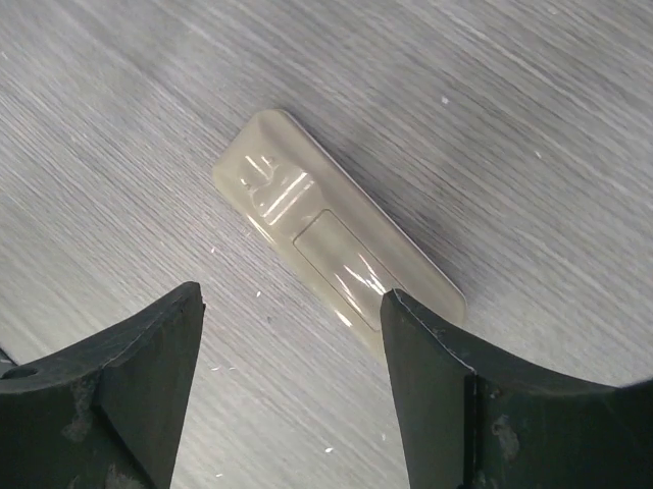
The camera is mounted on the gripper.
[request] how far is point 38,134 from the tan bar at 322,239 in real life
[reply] Looks like 0.193 m.
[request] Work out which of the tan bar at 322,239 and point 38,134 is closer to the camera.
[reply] Looks like the tan bar at 322,239.
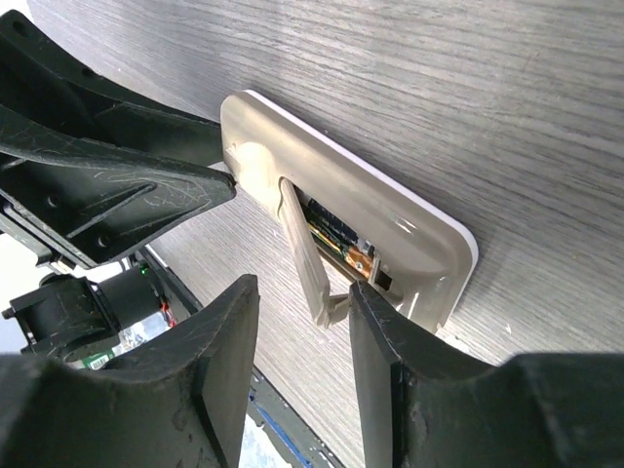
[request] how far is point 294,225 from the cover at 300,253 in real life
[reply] Looks like 0.012 m.
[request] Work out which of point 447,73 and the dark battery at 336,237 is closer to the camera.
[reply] Looks like point 447,73.
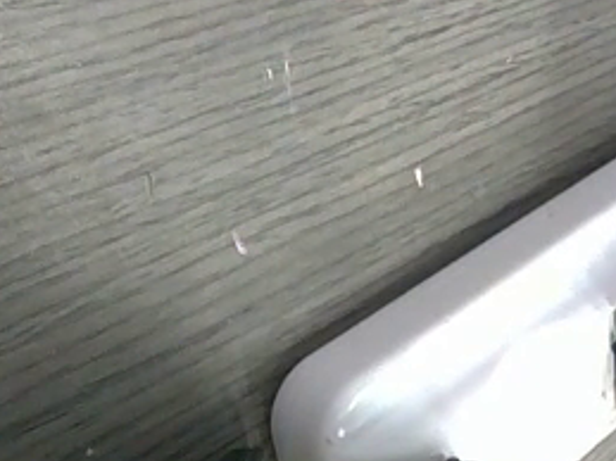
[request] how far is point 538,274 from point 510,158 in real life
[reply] Looks like 0.025 m.
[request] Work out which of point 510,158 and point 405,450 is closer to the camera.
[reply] Looks like point 405,450.
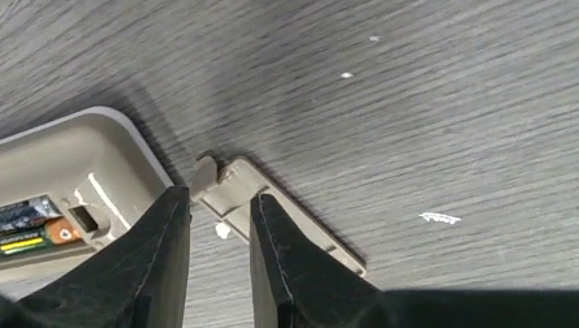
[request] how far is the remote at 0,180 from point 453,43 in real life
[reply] Looks like 0.129 m.
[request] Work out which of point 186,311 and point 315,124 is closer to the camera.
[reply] Looks like point 315,124.
